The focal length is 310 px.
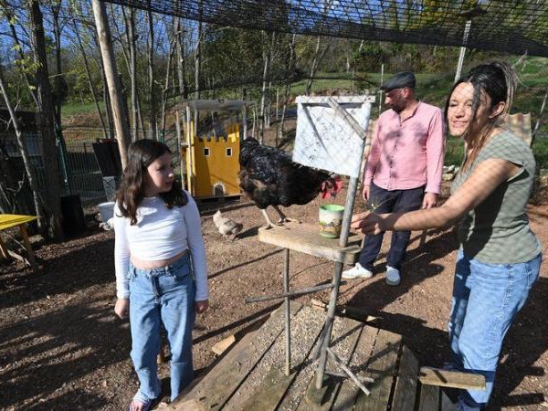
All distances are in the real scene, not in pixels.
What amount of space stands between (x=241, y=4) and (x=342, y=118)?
120 cm

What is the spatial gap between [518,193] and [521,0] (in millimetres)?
1367

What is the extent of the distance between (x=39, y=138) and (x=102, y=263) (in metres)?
2.60

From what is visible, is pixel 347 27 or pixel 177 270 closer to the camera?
pixel 177 270

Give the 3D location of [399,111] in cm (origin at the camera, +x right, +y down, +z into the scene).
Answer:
(129, -96, 322)

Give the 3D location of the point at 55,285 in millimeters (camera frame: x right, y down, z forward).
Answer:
(-2791, 1020, 3982)

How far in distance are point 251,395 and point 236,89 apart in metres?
13.8

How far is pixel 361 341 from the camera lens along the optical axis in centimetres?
245

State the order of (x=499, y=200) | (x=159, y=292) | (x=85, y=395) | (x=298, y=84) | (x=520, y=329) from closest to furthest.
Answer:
(x=499, y=200) → (x=159, y=292) → (x=85, y=395) → (x=520, y=329) → (x=298, y=84)

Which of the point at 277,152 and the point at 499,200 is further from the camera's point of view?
the point at 277,152

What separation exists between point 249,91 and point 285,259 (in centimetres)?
1307

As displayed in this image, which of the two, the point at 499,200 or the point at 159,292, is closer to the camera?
the point at 499,200

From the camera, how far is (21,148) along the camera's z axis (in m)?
4.90

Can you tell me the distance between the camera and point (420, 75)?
18128mm

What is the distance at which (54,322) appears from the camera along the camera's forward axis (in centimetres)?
325

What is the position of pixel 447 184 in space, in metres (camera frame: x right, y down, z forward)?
(3.86, -0.46, 7.01)

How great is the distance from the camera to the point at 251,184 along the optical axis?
2.48 metres

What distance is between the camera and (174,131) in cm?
1051

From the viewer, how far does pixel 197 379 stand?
2104 millimetres

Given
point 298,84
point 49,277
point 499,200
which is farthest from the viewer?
point 298,84

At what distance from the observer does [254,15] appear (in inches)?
84.6

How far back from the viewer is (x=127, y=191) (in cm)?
190

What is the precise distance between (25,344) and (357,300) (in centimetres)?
336
